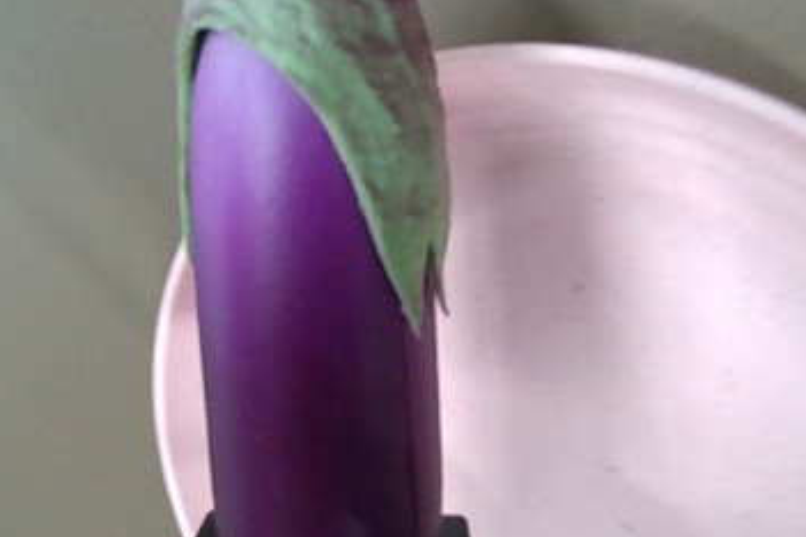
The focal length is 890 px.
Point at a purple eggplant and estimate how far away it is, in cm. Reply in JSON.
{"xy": [315, 200], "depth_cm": 10.4}
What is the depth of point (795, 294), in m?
0.157
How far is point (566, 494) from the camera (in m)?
0.194
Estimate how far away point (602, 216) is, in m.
0.170
